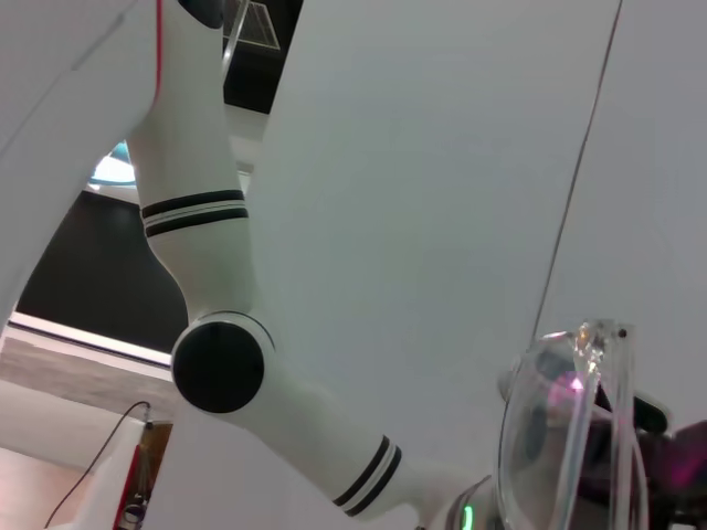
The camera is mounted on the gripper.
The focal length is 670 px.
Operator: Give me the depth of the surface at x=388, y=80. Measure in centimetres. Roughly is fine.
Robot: 83 cm
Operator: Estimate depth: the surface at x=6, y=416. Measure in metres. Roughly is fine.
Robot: 3.46 m
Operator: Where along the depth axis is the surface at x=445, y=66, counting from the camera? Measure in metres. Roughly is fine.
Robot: 0.83 m
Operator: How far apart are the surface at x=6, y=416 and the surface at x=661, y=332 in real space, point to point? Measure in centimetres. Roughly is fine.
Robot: 352 cm
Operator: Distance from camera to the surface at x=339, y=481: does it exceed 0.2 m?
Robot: Yes
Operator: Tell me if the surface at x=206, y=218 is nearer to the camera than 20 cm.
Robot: No
